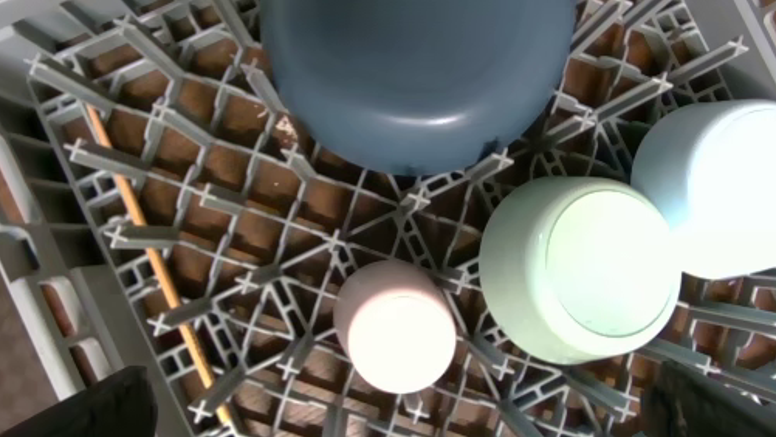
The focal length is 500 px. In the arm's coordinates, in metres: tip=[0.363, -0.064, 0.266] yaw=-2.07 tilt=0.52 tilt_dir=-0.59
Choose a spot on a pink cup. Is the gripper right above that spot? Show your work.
Pink cup: pixel (394, 324)
Spot straight below the gripper: (377, 318)
Error right in the picture ≈ 0.009 m
Error up in the picture ≈ -0.003 m
Picture right, in the arm's axes = (cos(yaw), sin(yaw)) = (cos(-2.07), sin(-2.07)) = (-0.479, -0.878)
Picture up, in the arm's axes = (-sin(yaw), cos(yaw)) = (0.878, -0.479)
Move = error right × picture right + error up × picture up = 0.009 × (-0.479, -0.878) + (-0.003) × (0.878, -0.479) = (-0.007, -0.006) m
New position = tip + move = (0.363, -0.064) + (-0.007, -0.006) = (0.356, -0.070) m
Distance to move = √((-0.007)² + (-0.006)²) = 0.009 m
Lined up (within 0.02 m)? 0.009 < 0.02, so yes
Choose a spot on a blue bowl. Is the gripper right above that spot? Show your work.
Blue bowl: pixel (418, 33)
Spot straight below the gripper: (377, 318)
Error right in the picture ≈ 0.022 m
Error up in the picture ≈ 0.156 m
Picture right, in the arm's axes = (cos(yaw), sin(yaw)) = (cos(-2.07), sin(-2.07)) = (-0.479, -0.878)
Picture up, in the arm's axes = (-sin(yaw), cos(yaw)) = (0.878, -0.479)
Move = error right × picture right + error up × picture up = 0.022 × (-0.479, -0.878) + 0.156 × (0.878, -0.479) = (0.126, -0.094) m
New position = tip + move = (0.363, -0.064) + (0.126, -0.094) = (0.489, -0.158) m
Distance to move = √(0.126² + (-0.094)²) = 0.157 m
Lined up (within 0.02 m)? 0.157 ≥ 0.02, so no
